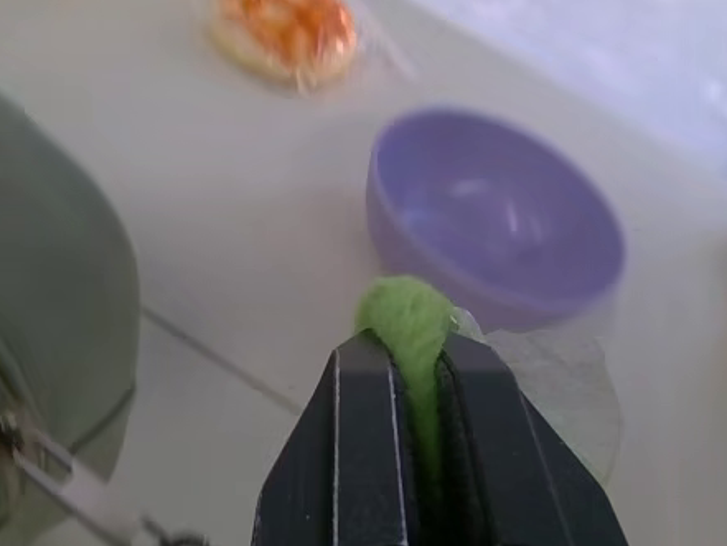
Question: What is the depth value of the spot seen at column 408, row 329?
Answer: 0.086 metres.

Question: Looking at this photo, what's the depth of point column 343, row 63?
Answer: 0.484 metres.

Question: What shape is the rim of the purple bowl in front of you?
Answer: The rim of the bowl is round.

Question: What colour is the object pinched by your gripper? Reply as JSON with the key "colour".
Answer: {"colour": "green"}

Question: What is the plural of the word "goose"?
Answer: Geese

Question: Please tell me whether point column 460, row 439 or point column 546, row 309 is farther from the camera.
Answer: Point column 546, row 309.

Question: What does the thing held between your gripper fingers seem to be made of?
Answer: It seems to be made of a soft, fuzzy fabric.

